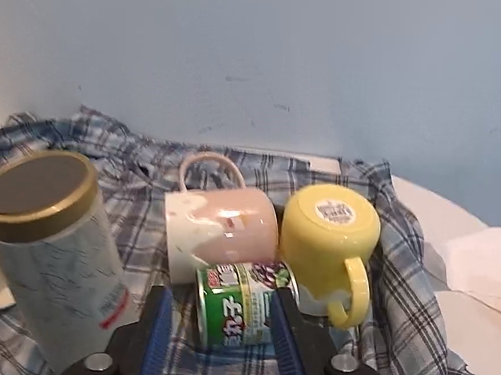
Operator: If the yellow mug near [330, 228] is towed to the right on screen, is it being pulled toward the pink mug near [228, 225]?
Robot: no
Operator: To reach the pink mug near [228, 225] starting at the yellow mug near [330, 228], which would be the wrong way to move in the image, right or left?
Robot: right
